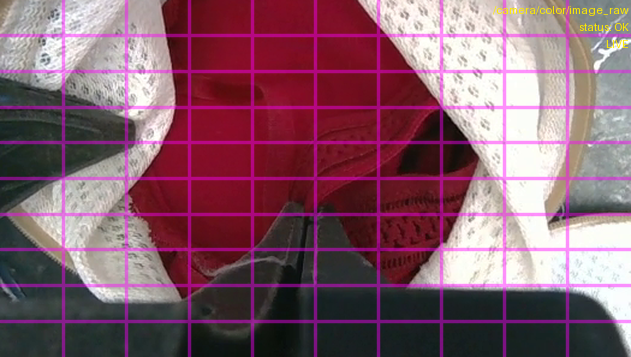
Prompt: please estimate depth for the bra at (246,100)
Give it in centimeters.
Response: 17.7 cm

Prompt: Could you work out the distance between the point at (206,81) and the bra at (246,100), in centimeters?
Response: 1.7 cm

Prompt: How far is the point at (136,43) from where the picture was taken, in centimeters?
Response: 14.9 cm

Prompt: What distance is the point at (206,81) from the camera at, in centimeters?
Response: 18.1 cm

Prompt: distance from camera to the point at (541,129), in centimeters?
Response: 14.6 cm

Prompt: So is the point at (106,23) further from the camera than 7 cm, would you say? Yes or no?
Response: yes

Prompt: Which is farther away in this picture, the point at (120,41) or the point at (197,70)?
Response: the point at (197,70)

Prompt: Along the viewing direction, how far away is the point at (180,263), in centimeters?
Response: 16.6 cm

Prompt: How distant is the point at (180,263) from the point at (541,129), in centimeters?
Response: 11.6 cm

